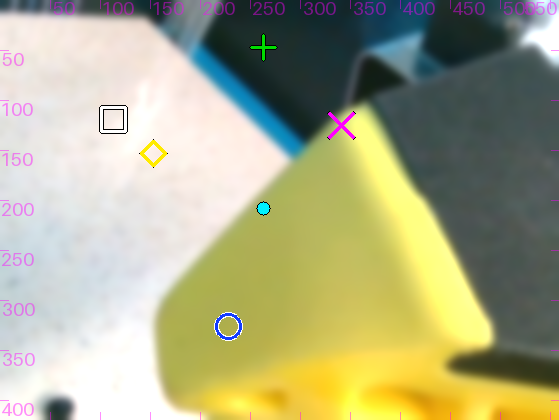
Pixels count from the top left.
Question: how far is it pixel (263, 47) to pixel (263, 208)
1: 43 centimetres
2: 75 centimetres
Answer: 2

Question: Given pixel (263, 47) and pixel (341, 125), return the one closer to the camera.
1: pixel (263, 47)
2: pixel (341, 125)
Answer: 2

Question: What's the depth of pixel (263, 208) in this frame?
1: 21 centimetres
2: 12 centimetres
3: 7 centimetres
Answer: 3

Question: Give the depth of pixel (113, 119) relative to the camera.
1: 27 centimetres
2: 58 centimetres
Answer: 2

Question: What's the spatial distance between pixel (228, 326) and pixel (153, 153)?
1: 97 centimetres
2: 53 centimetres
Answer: 2

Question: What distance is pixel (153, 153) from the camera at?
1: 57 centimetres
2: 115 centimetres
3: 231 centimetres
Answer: 1

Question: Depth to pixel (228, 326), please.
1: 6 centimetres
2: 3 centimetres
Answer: 1

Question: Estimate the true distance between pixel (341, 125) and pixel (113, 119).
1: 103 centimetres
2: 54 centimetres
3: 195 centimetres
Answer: 2

